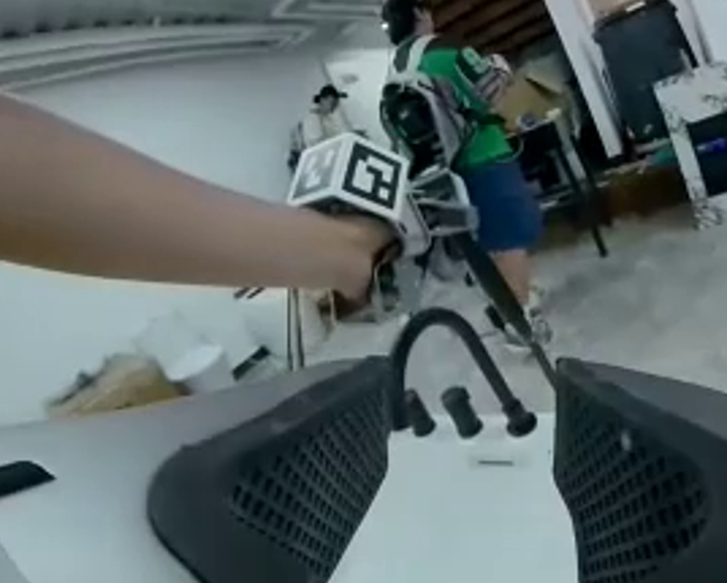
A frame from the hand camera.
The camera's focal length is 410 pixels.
- I'm wondering how far the surface at x=183, y=142 is from the surface at x=709, y=296.
A. 7.65 metres B. 3.74 metres
- B. 3.74 metres
- Is the surface at x=183, y=142 in excess of 1 metre from the lens?
A. Yes B. No
- A. Yes
- Determine the additional camera distance of the surface at x=432, y=294 over the surface at x=630, y=215.
A. 0.67 metres B. 0.21 metres C. 0.45 metres D. 0.31 metres
- A. 0.67 metres
- Check if the surface at x=120, y=23 is closer to camera than the surface at x=709, y=296.
A. No B. Yes
- A. No
